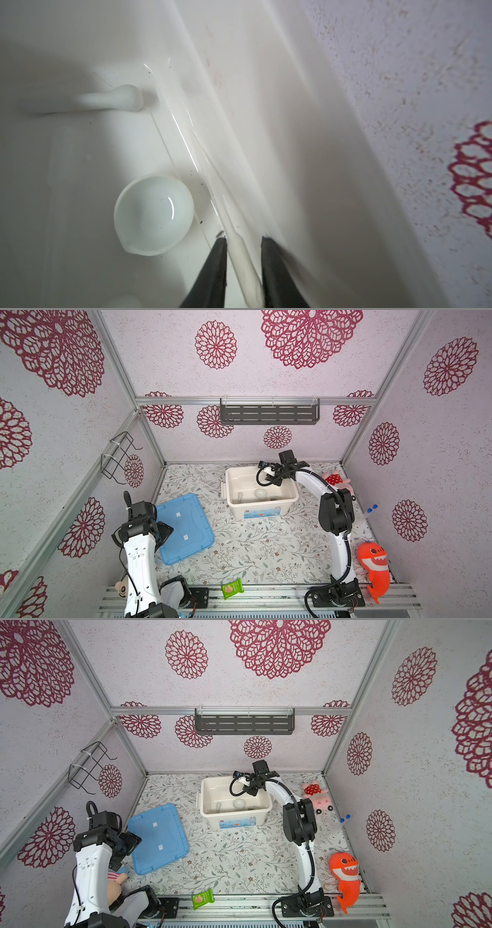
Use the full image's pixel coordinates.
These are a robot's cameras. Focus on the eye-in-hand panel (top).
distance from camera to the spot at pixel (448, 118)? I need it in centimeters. 19.6 cm
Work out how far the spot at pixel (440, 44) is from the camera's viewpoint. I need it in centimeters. 18.5 cm
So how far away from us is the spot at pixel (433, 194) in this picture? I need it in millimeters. 227 mm
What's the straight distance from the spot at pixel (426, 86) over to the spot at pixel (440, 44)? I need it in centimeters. 4.0 cm
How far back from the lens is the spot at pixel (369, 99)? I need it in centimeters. 26.0 cm
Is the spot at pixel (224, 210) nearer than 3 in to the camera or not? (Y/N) N
